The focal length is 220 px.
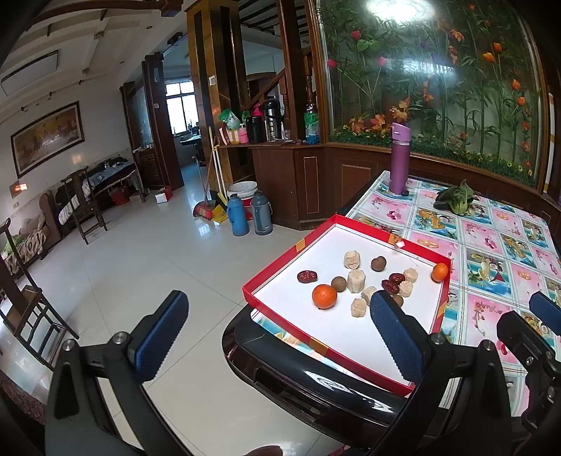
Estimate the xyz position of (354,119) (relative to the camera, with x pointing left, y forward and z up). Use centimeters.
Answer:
(-54.1, 131.1, 79.4)

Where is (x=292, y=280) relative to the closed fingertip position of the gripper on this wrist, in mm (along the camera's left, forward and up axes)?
(-23, 194, -40)

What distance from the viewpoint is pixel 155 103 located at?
253.3 centimetres

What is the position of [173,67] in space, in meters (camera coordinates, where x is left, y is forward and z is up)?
(2.355, 3.358, 3.660)

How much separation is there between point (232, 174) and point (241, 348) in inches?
79.93

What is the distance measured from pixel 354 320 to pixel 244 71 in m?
2.358

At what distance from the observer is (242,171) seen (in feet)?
7.158

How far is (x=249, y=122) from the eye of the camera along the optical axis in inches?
61.25

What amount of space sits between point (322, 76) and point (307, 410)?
1.689 meters

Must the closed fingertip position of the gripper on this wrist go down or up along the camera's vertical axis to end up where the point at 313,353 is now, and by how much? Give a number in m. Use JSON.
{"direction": "down", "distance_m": 0.111}

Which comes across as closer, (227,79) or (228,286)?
(228,286)

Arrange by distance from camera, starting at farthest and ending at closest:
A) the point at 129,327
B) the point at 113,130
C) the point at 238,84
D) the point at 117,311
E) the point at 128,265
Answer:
the point at 113,130
the point at 238,84
the point at 128,265
the point at 117,311
the point at 129,327

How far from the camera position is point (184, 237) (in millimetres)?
1956

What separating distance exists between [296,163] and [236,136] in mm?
648

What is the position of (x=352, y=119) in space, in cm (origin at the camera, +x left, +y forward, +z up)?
(-52.8, 132.9, 79.6)

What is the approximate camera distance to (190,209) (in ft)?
8.194

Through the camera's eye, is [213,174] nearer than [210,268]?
No

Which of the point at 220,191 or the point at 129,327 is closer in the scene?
the point at 129,327

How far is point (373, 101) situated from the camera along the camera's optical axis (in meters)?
1.160

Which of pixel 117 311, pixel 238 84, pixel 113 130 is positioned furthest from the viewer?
pixel 113 130

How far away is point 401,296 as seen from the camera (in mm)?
273

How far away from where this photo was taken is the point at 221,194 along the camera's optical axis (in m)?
2.153

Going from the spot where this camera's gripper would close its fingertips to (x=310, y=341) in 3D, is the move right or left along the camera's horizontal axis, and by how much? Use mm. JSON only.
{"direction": "right", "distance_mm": 37}

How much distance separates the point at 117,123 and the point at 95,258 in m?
3.212

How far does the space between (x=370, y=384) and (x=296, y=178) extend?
1.522 metres

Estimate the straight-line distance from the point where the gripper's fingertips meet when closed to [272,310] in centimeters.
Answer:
13.9

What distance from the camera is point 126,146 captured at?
3.520 meters
